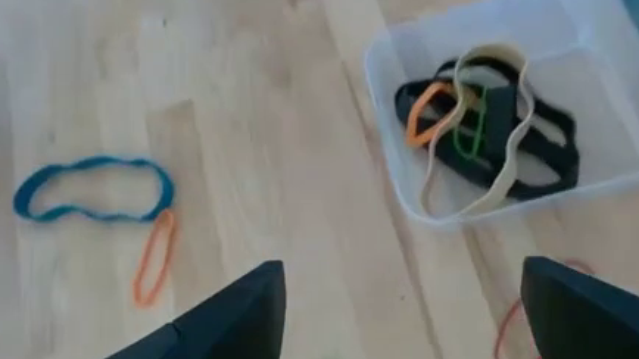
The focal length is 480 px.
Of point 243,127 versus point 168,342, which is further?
point 243,127

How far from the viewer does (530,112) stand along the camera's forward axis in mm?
323

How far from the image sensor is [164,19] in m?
0.488

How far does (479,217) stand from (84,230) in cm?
33.8

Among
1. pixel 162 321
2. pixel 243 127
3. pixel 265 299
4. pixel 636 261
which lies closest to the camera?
pixel 265 299

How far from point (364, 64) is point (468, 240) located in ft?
0.578

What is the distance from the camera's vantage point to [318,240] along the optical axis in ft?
1.244

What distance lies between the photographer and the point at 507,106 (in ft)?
1.088

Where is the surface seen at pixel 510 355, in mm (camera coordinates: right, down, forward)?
(133, 123, 319)

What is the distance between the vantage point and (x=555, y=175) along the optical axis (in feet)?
1.055

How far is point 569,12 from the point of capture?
0.382 meters

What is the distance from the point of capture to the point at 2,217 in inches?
18.21

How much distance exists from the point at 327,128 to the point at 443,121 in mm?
109

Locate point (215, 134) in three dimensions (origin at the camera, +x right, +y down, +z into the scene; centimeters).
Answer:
(-9.1, -3.9, 43.2)

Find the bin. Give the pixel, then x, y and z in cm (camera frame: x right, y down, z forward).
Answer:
[589, 105], at (21.1, -5.8, 35.6)

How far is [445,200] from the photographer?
363 mm

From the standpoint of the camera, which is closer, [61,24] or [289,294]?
[289,294]

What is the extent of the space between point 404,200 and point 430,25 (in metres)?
0.158
